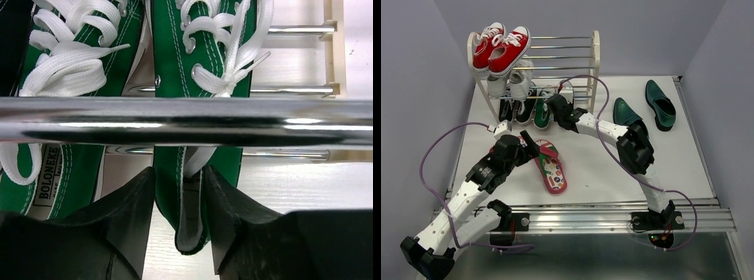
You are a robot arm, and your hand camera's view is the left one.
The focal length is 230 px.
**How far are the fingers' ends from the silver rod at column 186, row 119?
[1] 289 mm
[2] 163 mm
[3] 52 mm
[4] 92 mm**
[3]

